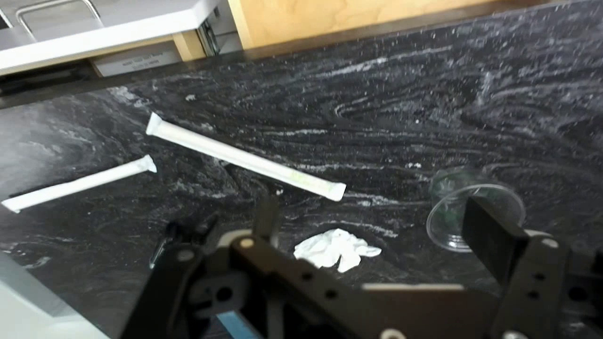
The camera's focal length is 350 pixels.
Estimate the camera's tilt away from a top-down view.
40°
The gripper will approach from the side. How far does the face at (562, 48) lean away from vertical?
90°
